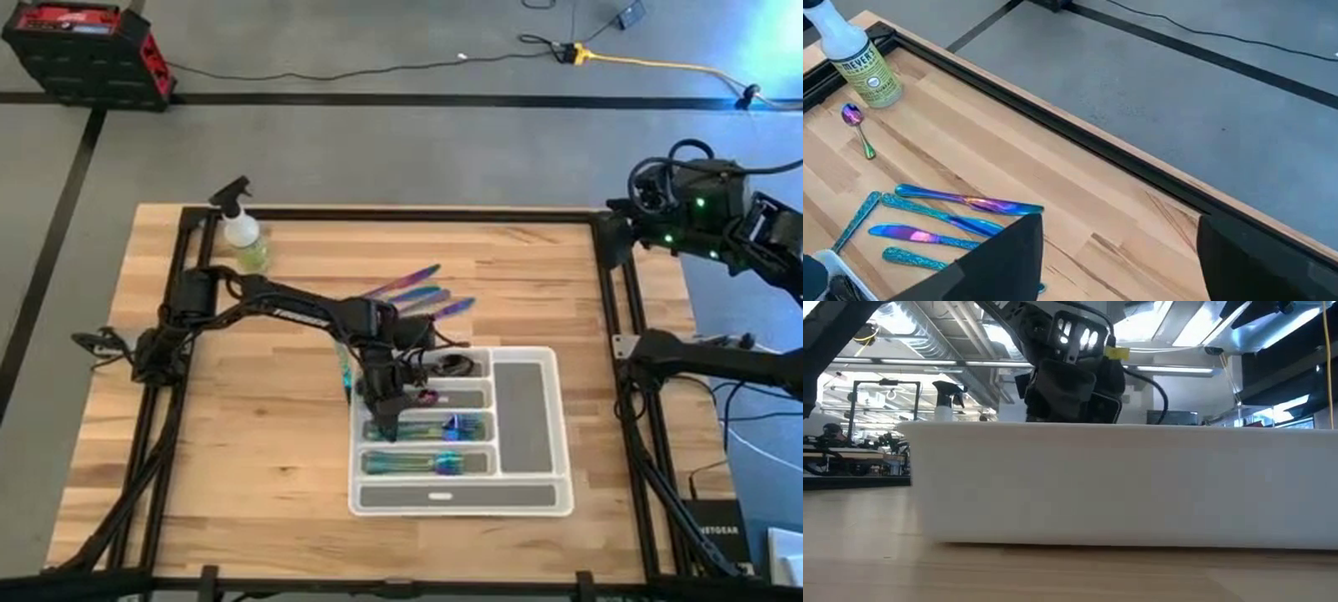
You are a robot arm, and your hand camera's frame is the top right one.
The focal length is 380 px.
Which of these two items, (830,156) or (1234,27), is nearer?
(830,156)

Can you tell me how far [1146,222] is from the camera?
485 millimetres

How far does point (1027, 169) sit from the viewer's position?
0.565 metres

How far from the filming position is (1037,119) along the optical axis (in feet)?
2.016

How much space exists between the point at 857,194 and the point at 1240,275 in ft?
2.038

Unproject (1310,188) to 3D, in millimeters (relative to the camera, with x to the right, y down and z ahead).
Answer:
(826, 130, 1269)

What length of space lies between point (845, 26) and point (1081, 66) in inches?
49.88

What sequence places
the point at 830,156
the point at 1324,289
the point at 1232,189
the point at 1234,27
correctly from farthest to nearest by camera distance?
1. the point at 1234,27
2. the point at 1232,189
3. the point at 830,156
4. the point at 1324,289

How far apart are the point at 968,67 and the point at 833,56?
207 millimetres

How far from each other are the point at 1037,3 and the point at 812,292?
6.534 ft

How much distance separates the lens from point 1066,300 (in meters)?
0.443

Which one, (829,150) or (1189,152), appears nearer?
(829,150)

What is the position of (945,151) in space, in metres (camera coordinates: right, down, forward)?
(-0.196, 0.002, 0.611)

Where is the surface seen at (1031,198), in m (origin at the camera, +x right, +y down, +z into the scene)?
(-0.054, 0.067, 0.534)

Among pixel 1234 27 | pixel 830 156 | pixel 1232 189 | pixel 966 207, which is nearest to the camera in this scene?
pixel 966 207

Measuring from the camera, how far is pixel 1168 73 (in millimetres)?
1682

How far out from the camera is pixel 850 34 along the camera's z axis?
1.968 ft

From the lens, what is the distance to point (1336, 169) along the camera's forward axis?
4.247 feet

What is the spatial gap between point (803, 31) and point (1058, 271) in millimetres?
2554

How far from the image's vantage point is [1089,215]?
1.654ft

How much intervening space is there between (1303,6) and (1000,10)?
154.6 centimetres

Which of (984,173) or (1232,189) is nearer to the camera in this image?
(984,173)

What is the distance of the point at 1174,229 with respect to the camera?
0.474 meters
